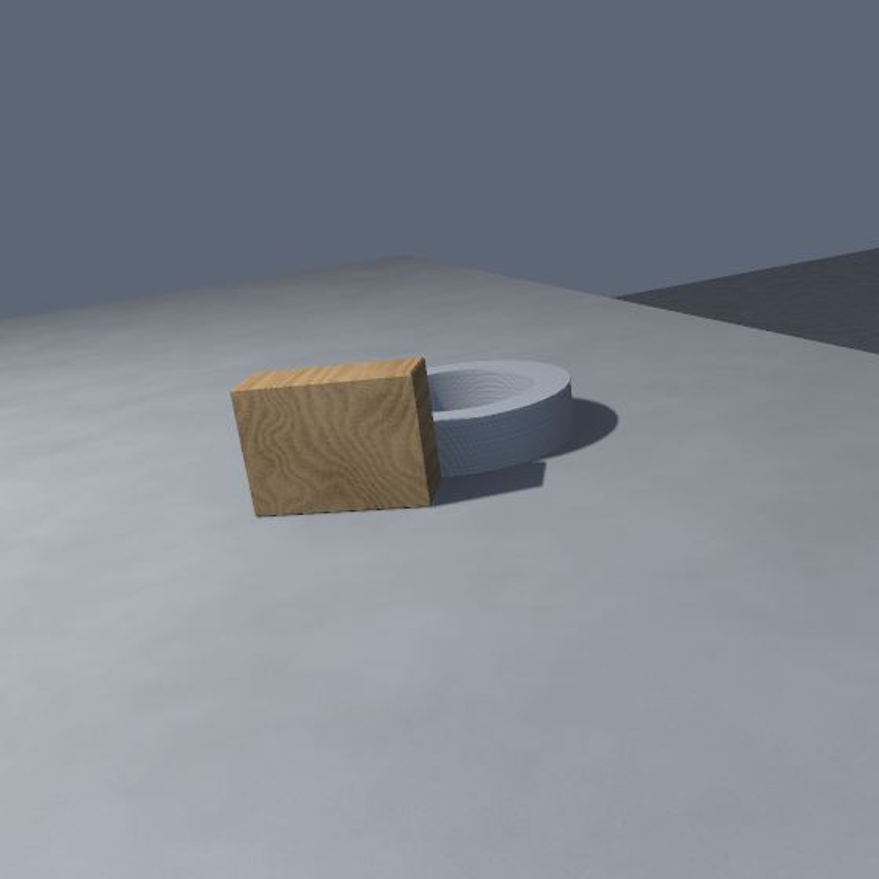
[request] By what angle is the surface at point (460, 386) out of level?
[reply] 90°.
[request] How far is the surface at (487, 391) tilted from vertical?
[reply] 0°.
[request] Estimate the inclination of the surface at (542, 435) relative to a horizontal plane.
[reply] 90°.
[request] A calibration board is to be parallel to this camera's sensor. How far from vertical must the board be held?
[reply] 17°.
